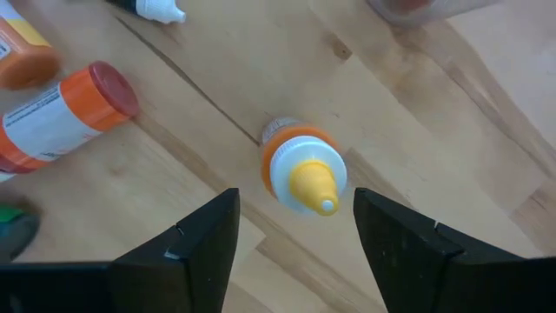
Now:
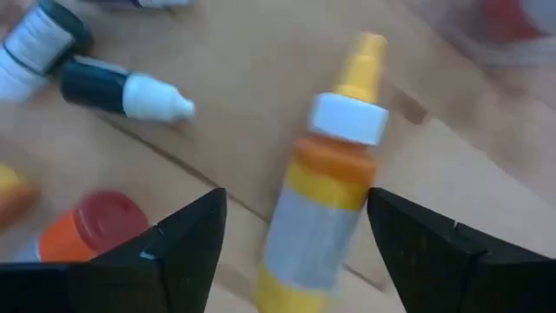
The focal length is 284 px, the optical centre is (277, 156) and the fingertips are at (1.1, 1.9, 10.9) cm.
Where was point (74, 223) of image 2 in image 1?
[90, 75]
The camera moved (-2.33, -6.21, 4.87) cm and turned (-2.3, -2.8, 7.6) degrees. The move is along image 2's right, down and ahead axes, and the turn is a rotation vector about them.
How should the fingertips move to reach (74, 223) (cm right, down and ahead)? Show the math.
Same point in image 1: (90, 75)
Lens distortion: small
Without the rotation = (90, 75) rotated by (2.3, 2.8, -7.6) degrees = (98, 89)
Parallax in y = 89 − 223 = -134 px
Pixels from centre = 89 − 156 = -67 px
Depth = (focal length × move down − pixels from centre × move ahead) / parallax = (284 × (-6.21) − (-67) × 4.87) / (-134) = (-1763.64 − (-326.29)) / (-134) = -1437.35 / (-134) = 10.7 cm
Right of the camera ≈ -7.8 cm
Down from the camera ≈ 2.6 cm
Offset = (right, down, depth) − fingertips = (-7.8, 2.6, 10.7) − (1.1, 1.9, 10.9) = (-8.9, 0.7, -0.2) cm
Would closing now pinch that exact spot? no
